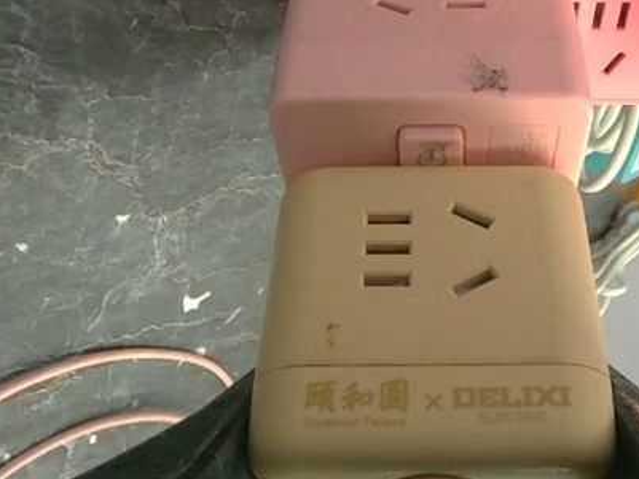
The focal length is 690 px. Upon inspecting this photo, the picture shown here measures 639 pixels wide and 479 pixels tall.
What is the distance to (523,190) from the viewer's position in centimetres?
11.9

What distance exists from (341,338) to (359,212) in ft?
0.079

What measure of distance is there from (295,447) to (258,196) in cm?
13.8

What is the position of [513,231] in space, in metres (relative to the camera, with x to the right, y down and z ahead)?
(0.033, -0.001, 0.114)

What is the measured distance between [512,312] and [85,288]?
0.421ft

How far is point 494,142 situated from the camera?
4.87 inches

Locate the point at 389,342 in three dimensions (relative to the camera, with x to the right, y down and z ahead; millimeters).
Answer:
(11, 16, 105)

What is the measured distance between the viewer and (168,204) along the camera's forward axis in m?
0.203

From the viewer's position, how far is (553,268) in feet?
0.357

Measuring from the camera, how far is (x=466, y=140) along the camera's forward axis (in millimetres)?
124

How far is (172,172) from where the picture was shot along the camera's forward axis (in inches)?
7.83

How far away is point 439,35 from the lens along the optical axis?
0.128 metres

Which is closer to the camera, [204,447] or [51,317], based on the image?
[204,447]

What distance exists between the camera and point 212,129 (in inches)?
7.95

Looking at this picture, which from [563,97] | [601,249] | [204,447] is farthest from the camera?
[601,249]

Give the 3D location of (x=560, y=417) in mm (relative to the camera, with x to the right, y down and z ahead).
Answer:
(35, 26, 94)

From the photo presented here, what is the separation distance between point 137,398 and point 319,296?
0.140 m

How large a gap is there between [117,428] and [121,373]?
0.023 meters

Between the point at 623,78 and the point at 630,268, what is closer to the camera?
the point at 623,78

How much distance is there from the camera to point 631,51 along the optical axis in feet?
0.554

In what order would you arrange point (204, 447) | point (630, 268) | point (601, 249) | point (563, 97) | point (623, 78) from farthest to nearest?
point (630, 268), point (601, 249), point (623, 78), point (563, 97), point (204, 447)

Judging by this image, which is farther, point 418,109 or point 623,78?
point 623,78
